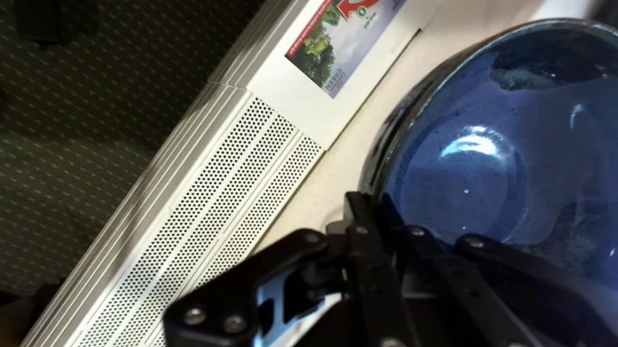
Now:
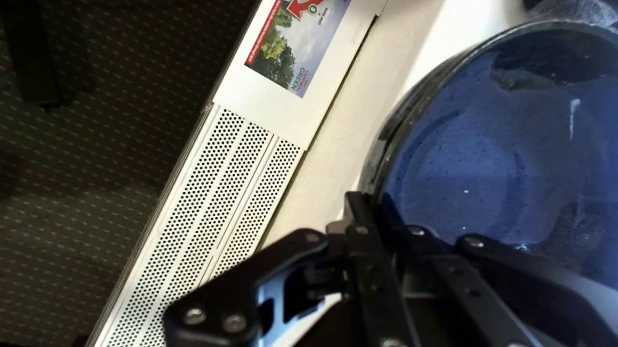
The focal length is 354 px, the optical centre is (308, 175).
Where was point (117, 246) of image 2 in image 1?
[97, 200]
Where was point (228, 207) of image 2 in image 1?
[239, 198]
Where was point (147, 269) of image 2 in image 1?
[153, 245]
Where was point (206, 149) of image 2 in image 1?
[231, 135]
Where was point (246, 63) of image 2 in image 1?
[286, 55]
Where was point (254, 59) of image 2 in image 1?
[295, 51]
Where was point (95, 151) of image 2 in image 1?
[88, 99]
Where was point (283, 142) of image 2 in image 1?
[306, 139]
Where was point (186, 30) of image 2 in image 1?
out of view
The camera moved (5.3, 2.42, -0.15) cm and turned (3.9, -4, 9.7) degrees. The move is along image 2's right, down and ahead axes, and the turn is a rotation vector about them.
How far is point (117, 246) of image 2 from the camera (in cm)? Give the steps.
Same point in image 1: (97, 200)
Lens distortion: small
Without the rotation = (97, 200) rotated by (-3.9, 4, -9.7) degrees = (136, 255)
Parallax in x = 136 - 117 = 19 px
Pixels from centre = 136 - 308 = -172 px
Depth = (focal length × move right - pixels from centre × move ahead) / parallax = (354 × 5.3 - (-172) × (-0.15)) / 19 = (1876.2 - 25.8) / 19 = 1850.4 / 19 = 97.4 cm
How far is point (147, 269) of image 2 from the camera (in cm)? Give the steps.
Same point in image 1: (153, 245)
Lens distortion: small
Without the rotation = (153, 245) rotated by (-3.9, 4, -9.7) degrees = (195, 291)
Parallax in x = 195 - 147 = 48 px
Pixels from centre = 195 - 308 = -113 px
Depth = (focal length × move right - pixels from centre × move ahead) / parallax = (354 × 5.3 - (-113) × (-0.15)) / 48 = (1876.2 - 16.95) / 48 = 1859.25 / 48 = 38.7 cm
